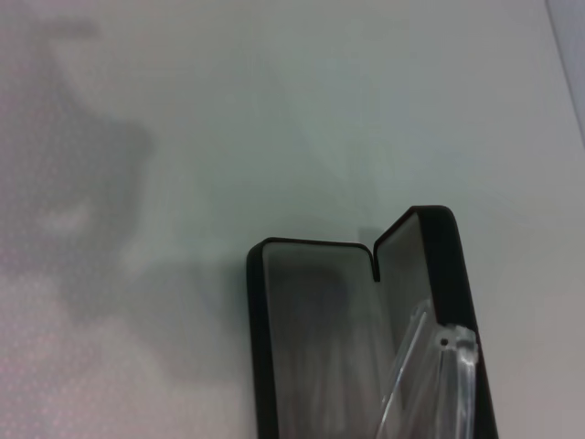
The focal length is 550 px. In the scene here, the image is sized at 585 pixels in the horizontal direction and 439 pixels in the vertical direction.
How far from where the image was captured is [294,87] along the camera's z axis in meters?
0.30

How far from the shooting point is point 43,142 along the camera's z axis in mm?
233

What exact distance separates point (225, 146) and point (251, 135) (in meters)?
0.02

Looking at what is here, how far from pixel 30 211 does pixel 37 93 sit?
0.174 ft

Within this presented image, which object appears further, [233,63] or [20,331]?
[233,63]

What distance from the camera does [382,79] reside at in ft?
1.09

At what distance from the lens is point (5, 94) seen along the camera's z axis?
0.23 metres

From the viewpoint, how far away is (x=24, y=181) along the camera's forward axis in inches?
8.87

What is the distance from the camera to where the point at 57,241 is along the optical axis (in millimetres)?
224

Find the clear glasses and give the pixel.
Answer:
[437,370]

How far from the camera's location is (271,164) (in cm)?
27.7

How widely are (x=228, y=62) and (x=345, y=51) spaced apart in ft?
0.26

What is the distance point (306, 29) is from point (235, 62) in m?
0.06

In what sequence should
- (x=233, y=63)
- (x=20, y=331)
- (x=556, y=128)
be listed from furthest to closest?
1. (x=556, y=128)
2. (x=233, y=63)
3. (x=20, y=331)

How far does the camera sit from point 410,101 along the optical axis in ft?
1.10

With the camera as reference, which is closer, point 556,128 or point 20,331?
point 20,331

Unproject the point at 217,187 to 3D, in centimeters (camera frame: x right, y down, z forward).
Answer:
(-3.8, -1.6, 26.0)

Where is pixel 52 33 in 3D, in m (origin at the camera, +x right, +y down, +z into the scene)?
(-0.110, -0.084, 0.249)
